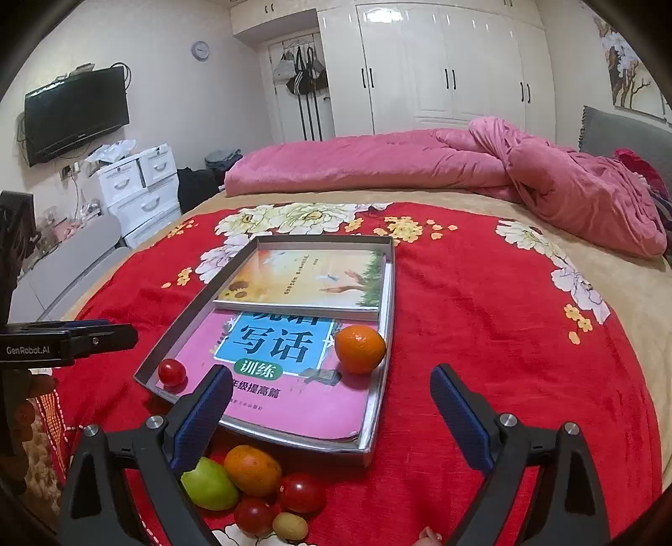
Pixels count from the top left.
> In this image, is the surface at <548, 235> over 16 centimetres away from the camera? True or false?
True
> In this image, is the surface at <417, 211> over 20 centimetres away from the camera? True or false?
True
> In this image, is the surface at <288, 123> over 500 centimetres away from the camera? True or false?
False
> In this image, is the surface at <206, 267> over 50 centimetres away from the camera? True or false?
False
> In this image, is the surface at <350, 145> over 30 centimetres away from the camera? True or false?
True
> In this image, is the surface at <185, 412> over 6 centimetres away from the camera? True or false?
True
